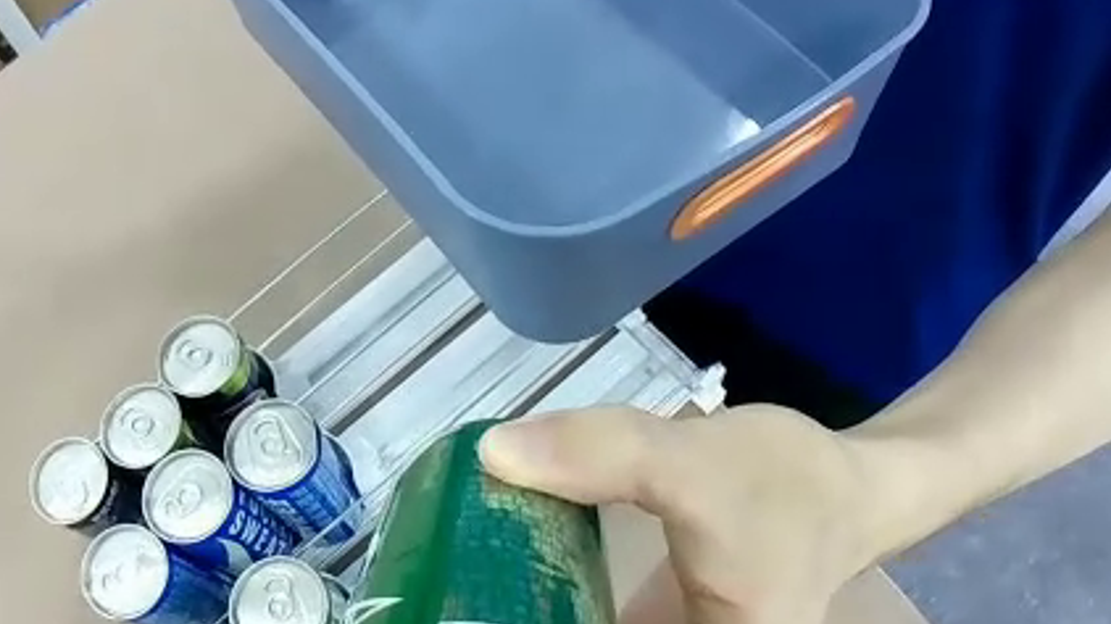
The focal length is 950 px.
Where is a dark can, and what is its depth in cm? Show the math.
Location: (280, 454)
Endpoints: (267, 503), (332, 438)
Size in the image = √((332 − 267)² + (503 − 438)²) = 92 px
True size ≈ 5.0 cm
Distance from the camera = focal length × true size / size in the image = 950 × 5.0 / 92 = 51.6 cm
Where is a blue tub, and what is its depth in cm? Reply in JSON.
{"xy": [591, 27], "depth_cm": 39.4}
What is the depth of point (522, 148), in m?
0.383
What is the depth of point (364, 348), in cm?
65.8
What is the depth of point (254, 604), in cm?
46.8
